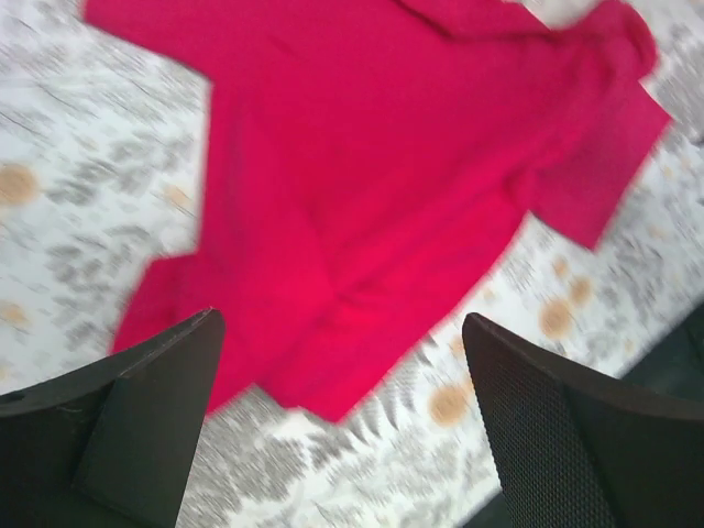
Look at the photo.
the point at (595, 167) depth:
0.445 metres.
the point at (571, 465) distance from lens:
0.077 metres.
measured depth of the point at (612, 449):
0.065 metres.
